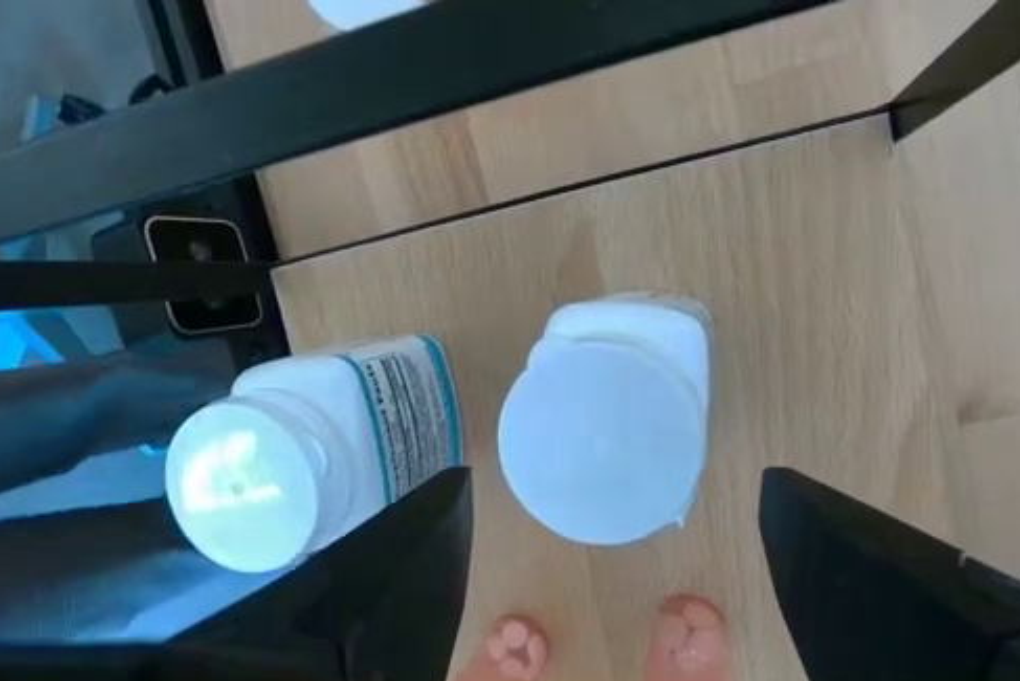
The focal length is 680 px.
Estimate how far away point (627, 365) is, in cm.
12.2
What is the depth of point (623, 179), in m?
0.199
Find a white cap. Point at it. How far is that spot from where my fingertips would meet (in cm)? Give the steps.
Where the fingertips would meet: pixel (631, 491), depth ≈ 10.9 cm
White cap: pixel (602, 432), depth ≈ 12.5 cm
Ahead = object depth − fingertip depth = 12.5 − 10.9 = 1.6 cm
Right of the fingertips ≈ -0.4 cm
Down from the fingertips ≈ -0.8 cm
Total distance = √(ahead² + right² + down²) = √(1.6² + (-0.4)² + (-0.8)²) = 1.8 cm
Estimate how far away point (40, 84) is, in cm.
102.0
